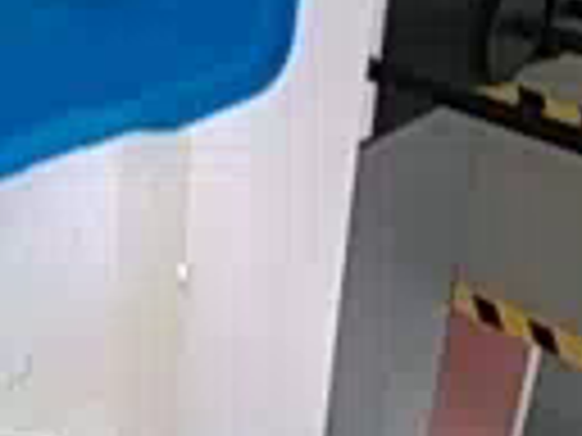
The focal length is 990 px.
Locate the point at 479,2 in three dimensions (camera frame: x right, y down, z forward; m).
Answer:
(0.478, -0.546, 2.421)

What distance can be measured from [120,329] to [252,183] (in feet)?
0.36

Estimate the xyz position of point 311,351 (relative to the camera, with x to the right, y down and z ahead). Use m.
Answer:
(0.017, 0.094, 0.704)

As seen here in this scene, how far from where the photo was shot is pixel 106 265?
1.639 ft

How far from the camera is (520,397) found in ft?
12.72

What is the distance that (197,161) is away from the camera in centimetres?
52.3

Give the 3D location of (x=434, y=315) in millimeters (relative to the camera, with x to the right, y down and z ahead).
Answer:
(428, 287, 2899)

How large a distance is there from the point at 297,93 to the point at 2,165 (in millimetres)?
264

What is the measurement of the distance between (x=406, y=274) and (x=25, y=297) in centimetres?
222.7

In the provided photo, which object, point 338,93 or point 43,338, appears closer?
point 43,338

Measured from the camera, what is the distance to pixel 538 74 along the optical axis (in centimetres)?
271.7

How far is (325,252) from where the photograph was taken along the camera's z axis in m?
0.67

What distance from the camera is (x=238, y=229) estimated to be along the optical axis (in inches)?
22.67

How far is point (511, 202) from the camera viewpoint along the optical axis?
271.5cm

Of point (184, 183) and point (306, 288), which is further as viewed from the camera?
point (306, 288)

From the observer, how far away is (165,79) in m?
0.39

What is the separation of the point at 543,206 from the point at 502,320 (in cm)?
39.6

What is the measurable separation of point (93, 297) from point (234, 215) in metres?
0.10

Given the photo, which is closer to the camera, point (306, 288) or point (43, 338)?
point (43, 338)

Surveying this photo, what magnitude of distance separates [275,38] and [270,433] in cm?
36.1

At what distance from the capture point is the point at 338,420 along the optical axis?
2.64 m
